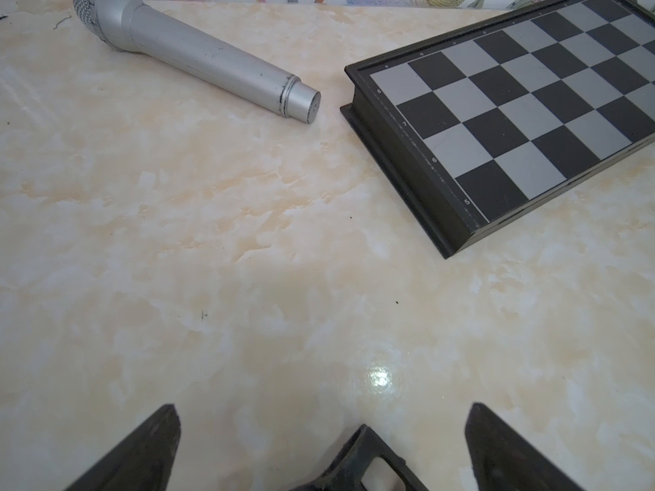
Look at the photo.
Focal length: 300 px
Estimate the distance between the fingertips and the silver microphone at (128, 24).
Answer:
Something like 311 mm.
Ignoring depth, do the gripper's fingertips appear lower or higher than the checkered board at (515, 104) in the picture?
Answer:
In the picture, the gripper's fingertips appear lower than the checkered board at (515, 104).
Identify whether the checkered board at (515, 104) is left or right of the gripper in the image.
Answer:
The checkered board? right.
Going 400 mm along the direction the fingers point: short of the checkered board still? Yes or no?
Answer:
no
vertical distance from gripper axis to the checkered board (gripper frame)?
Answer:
It's 83 mm up.
